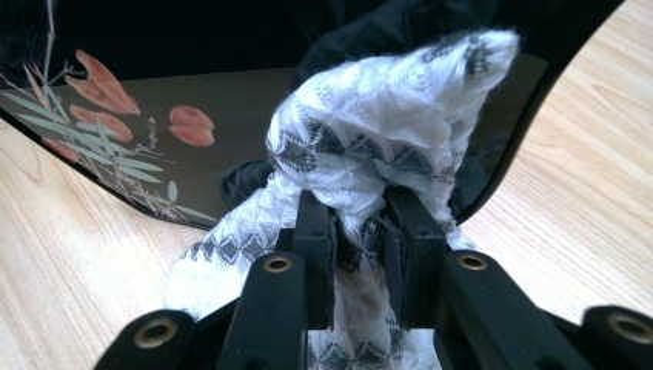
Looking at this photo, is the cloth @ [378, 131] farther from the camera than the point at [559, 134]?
no
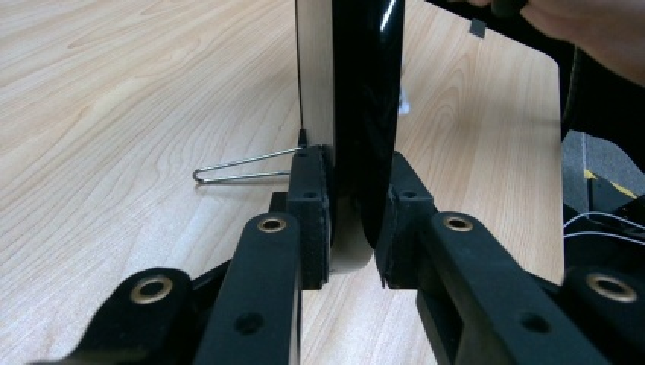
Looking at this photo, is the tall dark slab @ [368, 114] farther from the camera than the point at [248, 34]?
no
